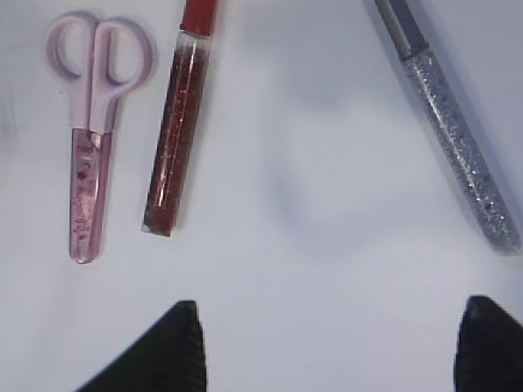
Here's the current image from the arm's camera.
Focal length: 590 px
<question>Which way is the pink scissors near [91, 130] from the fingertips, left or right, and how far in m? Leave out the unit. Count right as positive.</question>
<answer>-0.111</answer>
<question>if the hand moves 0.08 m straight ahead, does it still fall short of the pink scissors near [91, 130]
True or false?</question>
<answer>true</answer>
